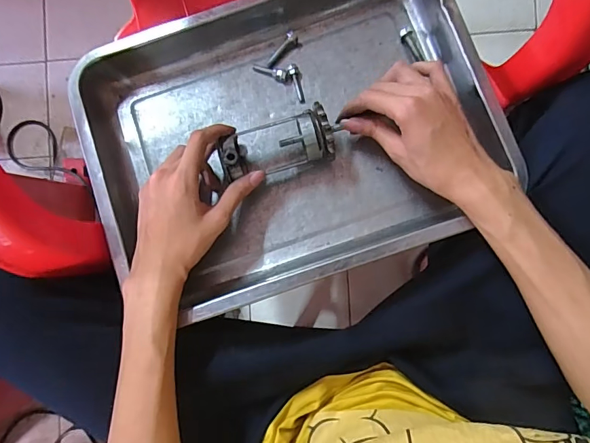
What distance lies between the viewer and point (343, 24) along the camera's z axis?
1.505 ft

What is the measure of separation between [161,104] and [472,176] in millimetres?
328

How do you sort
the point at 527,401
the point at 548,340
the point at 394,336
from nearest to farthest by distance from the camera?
1. the point at 548,340
2. the point at 527,401
3. the point at 394,336

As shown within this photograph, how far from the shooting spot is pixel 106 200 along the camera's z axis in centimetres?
40.0

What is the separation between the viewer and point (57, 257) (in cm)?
35.6

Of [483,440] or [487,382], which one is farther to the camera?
[487,382]

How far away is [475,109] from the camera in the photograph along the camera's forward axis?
407mm

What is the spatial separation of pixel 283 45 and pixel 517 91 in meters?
0.24

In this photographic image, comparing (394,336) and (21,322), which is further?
(394,336)

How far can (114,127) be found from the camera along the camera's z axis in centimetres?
44.3

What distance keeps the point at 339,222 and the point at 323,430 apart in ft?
0.68

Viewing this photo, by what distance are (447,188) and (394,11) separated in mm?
228

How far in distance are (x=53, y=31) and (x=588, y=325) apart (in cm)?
105.1

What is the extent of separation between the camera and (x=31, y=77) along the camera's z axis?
87.9cm

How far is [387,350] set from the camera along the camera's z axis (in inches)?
17.45

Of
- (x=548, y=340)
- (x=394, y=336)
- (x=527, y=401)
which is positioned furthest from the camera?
(x=394, y=336)

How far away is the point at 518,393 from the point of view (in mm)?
388

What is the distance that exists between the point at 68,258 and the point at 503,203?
1.228 ft

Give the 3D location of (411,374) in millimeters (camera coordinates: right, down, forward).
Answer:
(121, 159, 435)

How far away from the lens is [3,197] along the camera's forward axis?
1.004 feet

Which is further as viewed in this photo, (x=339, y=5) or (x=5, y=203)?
(x=339, y=5)

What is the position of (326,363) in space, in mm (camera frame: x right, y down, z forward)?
(33, 150, 442)

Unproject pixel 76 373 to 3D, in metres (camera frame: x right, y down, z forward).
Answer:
(-0.220, 0.152, 0.416)
